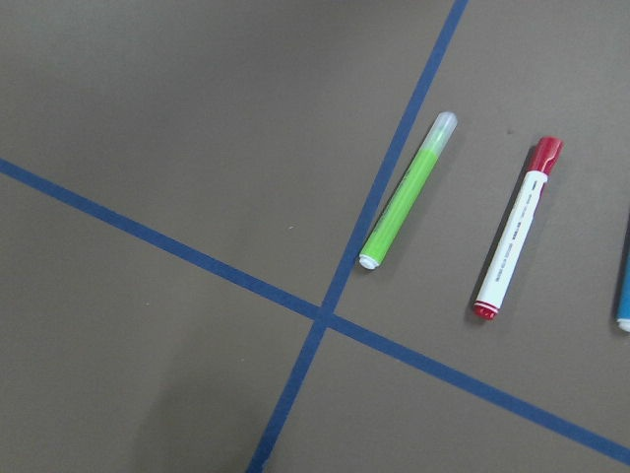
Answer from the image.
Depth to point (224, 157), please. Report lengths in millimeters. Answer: Roughly 350 mm
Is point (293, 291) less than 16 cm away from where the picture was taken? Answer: No
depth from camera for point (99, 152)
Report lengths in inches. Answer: Roughly 13.9 in
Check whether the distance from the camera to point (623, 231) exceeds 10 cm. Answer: Yes
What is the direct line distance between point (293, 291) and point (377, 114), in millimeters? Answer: Roughly 152 mm
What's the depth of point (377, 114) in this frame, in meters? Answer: Roughly 0.358 m
